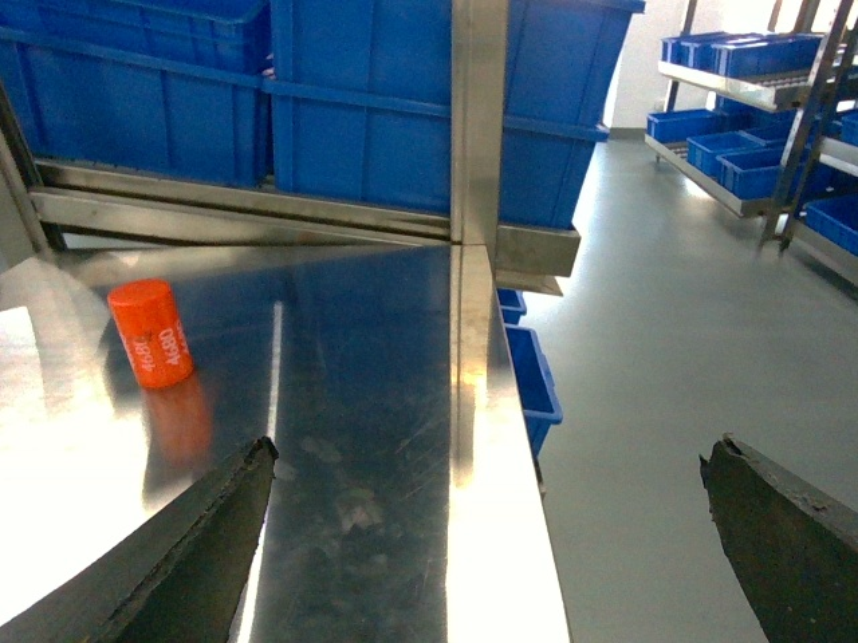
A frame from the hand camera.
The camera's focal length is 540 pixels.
Input: The orange disc near (144, 311) — how far ahead of the fingertips along the approach axis? Round it.
Output: The approach-axis offset between the TCP and the orange disc near (144, 311) is 30 cm.
Input: Is the orange disc near (144, 311) right of the gripper or left of it?
Output: Compared with the jaws, the orange disc near (144, 311) is off to the left.
